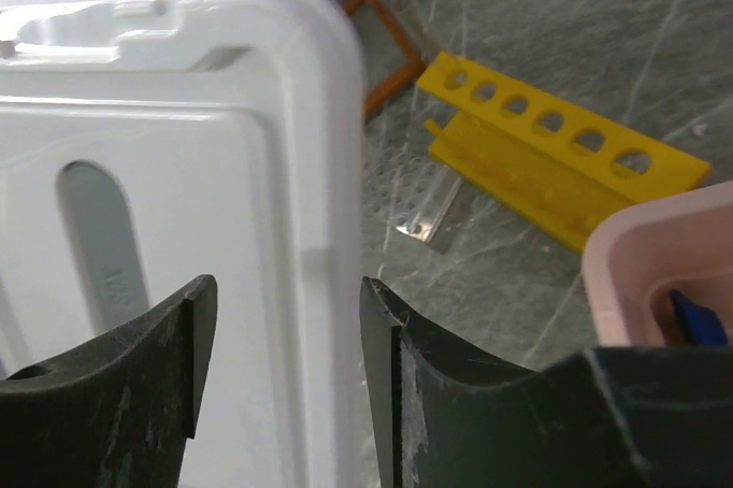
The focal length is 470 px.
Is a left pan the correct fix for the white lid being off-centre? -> Yes
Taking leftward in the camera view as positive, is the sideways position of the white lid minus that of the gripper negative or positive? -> Positive
